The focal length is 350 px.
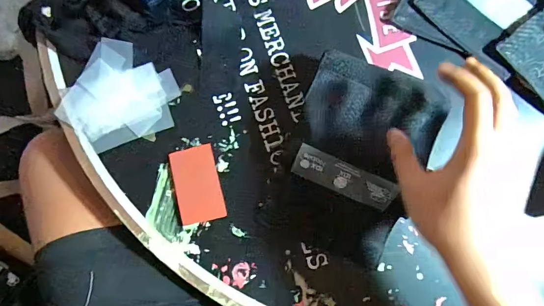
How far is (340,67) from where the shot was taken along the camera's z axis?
0.37 m

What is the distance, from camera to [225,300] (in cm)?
38.1

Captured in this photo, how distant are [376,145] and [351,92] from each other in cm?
6.2

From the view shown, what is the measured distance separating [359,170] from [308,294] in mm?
147

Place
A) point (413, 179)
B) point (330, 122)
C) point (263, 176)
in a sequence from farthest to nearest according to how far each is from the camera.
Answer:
point (263, 176) > point (330, 122) > point (413, 179)

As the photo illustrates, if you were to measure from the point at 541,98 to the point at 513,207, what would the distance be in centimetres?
12.8

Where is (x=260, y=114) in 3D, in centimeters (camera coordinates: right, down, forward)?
(-1.3, -4.5, 41.5)

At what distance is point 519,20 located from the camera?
403 millimetres

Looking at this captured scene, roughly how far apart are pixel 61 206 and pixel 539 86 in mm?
587

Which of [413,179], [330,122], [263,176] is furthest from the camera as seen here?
[263,176]

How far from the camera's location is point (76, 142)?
42.3 cm

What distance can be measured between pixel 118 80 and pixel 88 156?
0.322 ft

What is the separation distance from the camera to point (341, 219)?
15.27 inches

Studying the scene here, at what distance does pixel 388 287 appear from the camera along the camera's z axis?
0.38 metres

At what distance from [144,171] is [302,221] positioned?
0.635 ft

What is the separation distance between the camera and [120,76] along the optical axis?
0.42 meters

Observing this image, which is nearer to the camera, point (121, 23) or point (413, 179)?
point (413, 179)

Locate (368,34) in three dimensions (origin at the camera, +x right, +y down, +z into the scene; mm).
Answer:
(119, -146, 427)

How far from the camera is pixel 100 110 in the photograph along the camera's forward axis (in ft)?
1.37

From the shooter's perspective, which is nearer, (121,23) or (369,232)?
(369,232)

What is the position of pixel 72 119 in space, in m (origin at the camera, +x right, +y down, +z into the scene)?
(-0.239, -0.040, 0.417)

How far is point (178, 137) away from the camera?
41.4cm

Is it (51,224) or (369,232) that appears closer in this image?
(369,232)
